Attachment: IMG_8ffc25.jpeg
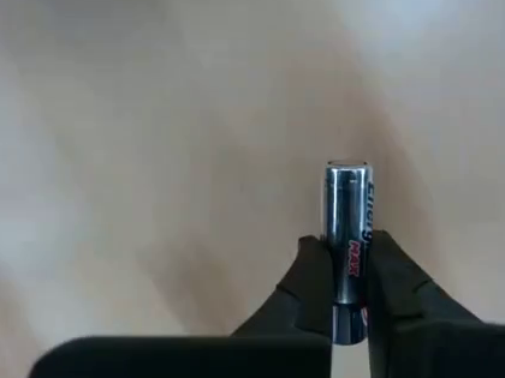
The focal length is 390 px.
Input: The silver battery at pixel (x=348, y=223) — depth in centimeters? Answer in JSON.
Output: {"value_cm": 9.5}
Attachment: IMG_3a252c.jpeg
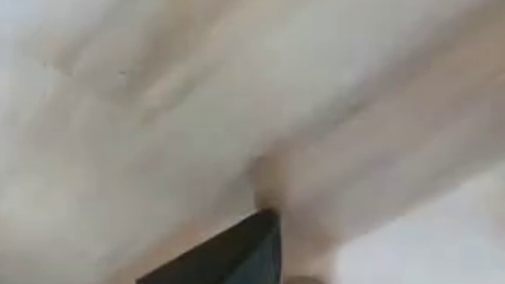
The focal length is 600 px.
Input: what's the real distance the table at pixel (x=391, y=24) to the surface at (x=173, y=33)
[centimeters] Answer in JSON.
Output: {"value_cm": 2.8}
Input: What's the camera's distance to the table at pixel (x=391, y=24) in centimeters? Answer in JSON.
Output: {"value_cm": 7.6}
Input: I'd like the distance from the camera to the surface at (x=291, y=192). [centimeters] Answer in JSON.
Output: {"value_cm": 10.5}
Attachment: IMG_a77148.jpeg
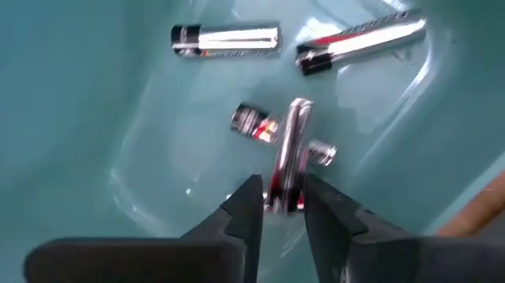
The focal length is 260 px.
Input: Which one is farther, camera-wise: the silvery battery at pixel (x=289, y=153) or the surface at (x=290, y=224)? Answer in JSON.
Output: {"value": "surface at (x=290, y=224)"}
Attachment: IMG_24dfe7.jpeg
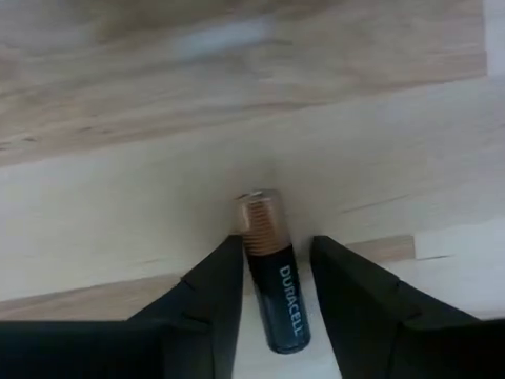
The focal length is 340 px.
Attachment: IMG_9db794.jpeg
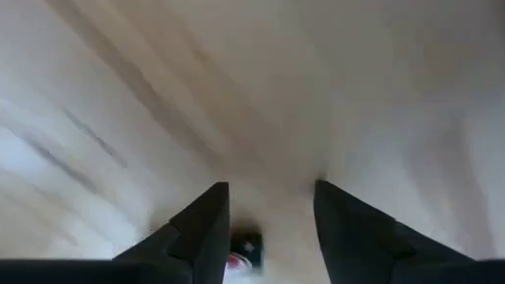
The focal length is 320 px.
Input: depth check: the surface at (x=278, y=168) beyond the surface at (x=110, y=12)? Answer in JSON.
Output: {"value": true}
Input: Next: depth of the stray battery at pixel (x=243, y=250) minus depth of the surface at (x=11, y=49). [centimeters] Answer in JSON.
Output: {"value_cm": 3.6}
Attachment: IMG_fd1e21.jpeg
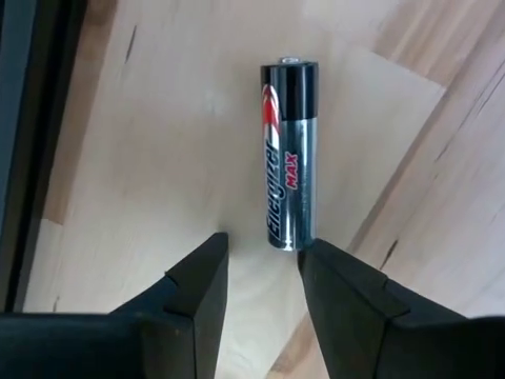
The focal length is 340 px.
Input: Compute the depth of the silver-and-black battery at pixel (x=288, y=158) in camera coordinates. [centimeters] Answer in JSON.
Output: {"value_cm": 8.7}
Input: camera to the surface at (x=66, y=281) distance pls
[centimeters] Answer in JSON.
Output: {"value_cm": 10.8}
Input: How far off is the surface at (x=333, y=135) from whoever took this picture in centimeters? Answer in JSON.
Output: {"value_cm": 9.2}
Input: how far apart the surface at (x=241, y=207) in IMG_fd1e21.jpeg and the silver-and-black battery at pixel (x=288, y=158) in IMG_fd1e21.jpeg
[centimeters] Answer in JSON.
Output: {"value_cm": 2.2}
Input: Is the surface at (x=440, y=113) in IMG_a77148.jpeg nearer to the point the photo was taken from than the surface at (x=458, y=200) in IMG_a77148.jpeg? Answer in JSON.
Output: {"value": false}
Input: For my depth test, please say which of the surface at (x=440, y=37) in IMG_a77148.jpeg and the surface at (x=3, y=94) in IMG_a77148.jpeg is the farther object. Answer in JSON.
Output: {"value": "surface at (x=440, y=37) in IMG_a77148.jpeg"}
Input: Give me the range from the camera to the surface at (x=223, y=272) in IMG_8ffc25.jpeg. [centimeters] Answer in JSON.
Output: {"value_cm": 12.5}
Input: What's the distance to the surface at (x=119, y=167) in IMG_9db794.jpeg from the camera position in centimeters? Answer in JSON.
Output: {"value_cm": 10.9}
